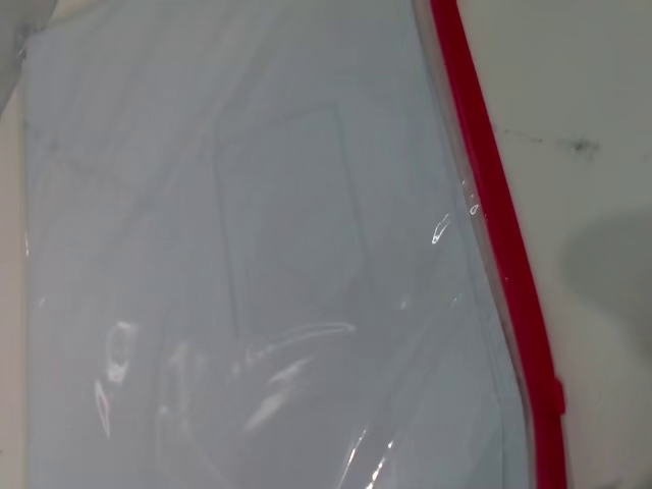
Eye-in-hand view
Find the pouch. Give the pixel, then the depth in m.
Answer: (256, 256), 0.261 meters
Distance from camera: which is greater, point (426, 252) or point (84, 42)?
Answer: Point (84, 42)
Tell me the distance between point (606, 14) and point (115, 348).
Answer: 0.241 meters
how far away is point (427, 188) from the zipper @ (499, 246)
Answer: 0.035 meters
